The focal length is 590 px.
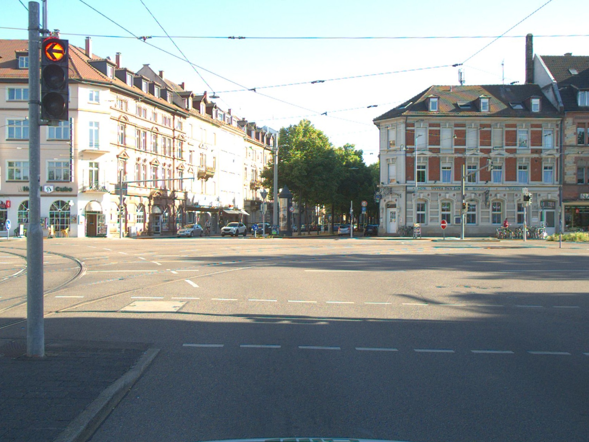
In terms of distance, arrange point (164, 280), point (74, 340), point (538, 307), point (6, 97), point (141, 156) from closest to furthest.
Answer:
point (74, 340) → point (538, 307) → point (164, 280) → point (6, 97) → point (141, 156)

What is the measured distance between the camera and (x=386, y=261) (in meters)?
20.1

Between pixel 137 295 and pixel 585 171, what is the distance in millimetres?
57858

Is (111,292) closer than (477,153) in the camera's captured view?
Yes

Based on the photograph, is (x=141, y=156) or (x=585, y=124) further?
(x=141, y=156)

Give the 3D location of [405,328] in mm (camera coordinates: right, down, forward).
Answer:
(1551, 1439, 8384)

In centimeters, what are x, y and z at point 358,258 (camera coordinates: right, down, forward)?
(230, 129, 2166)

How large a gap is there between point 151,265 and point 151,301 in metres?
7.82

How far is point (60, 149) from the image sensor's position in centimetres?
5663

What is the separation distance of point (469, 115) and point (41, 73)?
55807 millimetres

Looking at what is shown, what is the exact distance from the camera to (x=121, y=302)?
10036 millimetres

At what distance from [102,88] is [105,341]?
55.3 meters

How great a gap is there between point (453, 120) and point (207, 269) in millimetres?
46634

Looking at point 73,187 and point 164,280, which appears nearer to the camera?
point 164,280

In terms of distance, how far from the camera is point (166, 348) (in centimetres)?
684

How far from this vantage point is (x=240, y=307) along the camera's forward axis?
31.8 ft

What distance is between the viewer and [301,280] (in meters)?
14.2

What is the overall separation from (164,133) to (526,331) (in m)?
65.7

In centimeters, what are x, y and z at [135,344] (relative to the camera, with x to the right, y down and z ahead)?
(-185, 136, 686)

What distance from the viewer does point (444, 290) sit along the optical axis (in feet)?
42.0

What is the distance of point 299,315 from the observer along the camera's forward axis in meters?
9.17

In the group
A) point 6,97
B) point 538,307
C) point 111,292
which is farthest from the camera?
point 6,97

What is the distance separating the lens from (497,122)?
58532 mm
